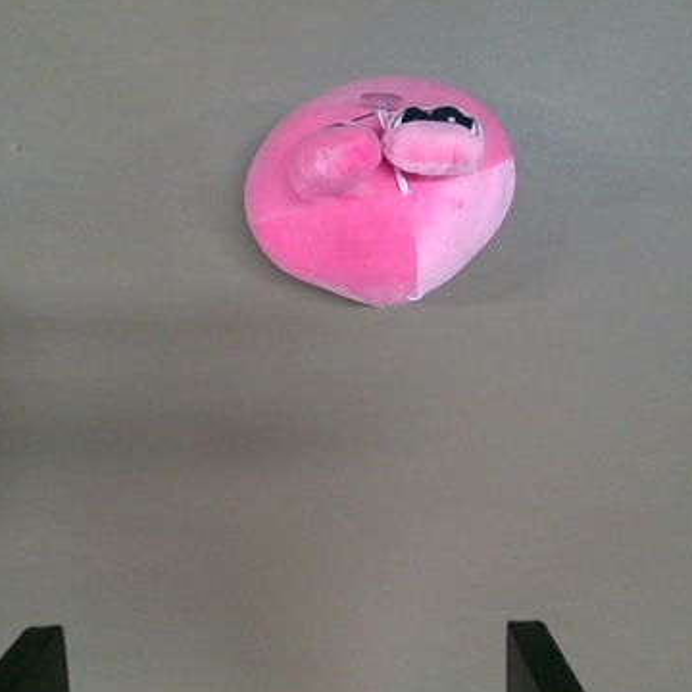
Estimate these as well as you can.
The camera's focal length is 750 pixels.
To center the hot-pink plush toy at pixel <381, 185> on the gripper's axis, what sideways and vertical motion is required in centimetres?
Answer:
Move the gripper 3.9 cm to the right and 13.0 cm up.
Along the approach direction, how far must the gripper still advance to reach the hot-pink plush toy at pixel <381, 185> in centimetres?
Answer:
28.4 cm from the fingertips.
